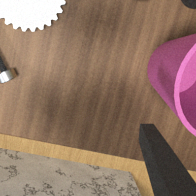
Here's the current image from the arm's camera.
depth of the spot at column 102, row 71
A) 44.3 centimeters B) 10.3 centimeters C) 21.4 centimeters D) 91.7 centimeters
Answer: C
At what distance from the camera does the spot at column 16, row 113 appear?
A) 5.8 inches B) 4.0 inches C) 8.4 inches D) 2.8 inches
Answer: C
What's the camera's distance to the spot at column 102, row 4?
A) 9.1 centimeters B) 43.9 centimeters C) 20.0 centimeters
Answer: C
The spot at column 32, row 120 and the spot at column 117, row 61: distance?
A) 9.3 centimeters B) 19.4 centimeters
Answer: A
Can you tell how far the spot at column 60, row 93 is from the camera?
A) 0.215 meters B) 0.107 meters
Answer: A
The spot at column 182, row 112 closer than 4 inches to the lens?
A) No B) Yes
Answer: A
